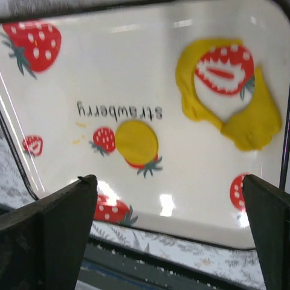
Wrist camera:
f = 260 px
Euclidean distance to the printed strawberry seen at <223, 69> from fingertips (inches): 5.0
